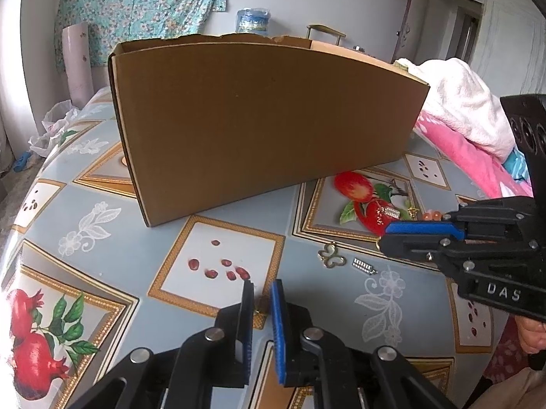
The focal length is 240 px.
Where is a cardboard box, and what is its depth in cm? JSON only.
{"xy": [222, 119], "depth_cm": 11.4}
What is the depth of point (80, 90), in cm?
106.7
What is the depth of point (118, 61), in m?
0.066
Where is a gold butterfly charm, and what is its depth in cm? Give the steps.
Location: (330, 258)
Opposite edges: (324, 245), (337, 266)
Size in the image = √((337 − 324)² + (266 − 245)²) = 25 px
True size ≈ 1.6 cm
Depth = focal length × true size / size in the image = 240 × 1.6 / 25 = 15.4 cm
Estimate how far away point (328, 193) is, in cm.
19.0
